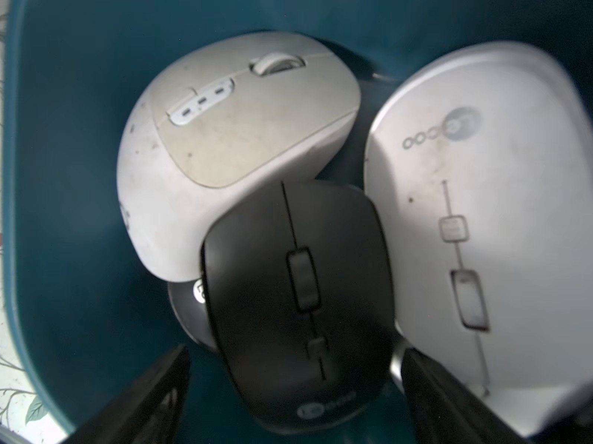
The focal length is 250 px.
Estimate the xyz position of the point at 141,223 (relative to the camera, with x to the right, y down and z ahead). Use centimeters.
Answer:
(-5.3, 0.0, 8.6)

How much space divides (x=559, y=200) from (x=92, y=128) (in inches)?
5.68

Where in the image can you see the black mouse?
[299, 300]

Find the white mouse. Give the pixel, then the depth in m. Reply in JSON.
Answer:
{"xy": [491, 230], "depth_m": 0.068}

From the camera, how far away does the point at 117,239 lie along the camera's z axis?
0.357 ft

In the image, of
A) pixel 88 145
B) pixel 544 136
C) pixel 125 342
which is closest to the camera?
pixel 544 136

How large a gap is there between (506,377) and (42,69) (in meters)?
0.156

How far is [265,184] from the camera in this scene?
75 millimetres

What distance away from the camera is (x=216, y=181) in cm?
7.5

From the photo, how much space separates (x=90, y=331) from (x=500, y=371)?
5.64 inches

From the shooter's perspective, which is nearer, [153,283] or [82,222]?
[82,222]

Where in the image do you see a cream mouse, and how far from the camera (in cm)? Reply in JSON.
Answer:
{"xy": [230, 146], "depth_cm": 7.6}

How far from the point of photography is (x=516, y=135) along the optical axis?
0.214 ft

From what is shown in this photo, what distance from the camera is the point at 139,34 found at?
0.276 feet

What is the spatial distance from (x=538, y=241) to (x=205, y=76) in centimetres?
10.5

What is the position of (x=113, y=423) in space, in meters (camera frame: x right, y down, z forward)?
(-0.044, 0.045, 0.061)

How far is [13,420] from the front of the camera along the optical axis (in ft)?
0.664

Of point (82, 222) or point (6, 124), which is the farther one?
point (82, 222)

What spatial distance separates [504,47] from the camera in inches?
2.58

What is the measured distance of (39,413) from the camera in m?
0.194
